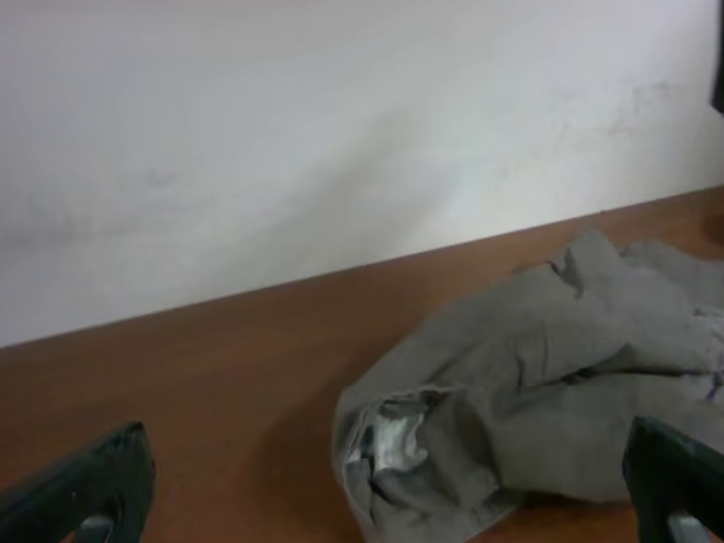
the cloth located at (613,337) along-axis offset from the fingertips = 0.26 metres
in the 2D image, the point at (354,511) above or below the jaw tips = below
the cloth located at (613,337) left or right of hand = right
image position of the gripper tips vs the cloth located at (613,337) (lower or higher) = lower
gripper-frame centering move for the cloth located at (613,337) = 0.18 metres right, 0.14 metres down
